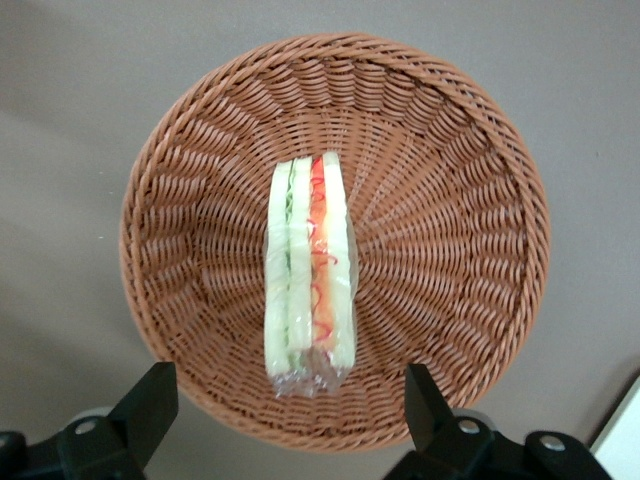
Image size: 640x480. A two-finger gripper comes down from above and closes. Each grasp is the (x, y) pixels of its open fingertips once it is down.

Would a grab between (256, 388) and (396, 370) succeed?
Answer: No

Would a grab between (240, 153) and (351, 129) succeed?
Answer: No

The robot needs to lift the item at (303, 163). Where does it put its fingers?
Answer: [[243, 322], [386, 302]]

